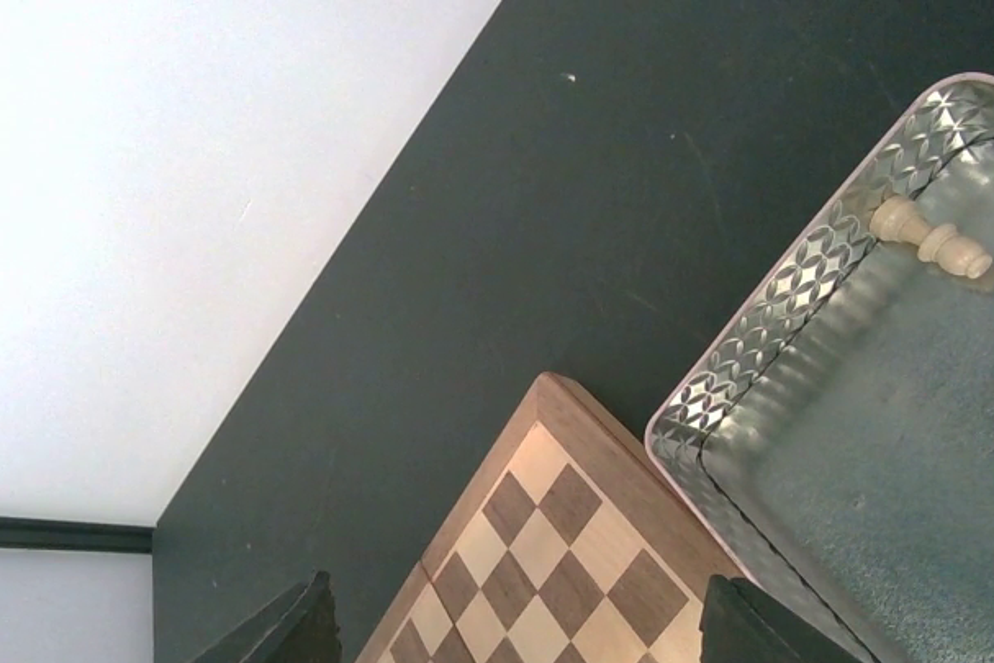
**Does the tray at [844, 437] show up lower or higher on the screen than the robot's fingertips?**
higher

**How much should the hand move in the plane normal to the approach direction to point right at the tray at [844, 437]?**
right by 13.0 cm and down by 5.3 cm

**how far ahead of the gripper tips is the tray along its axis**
approx. 14.9 cm

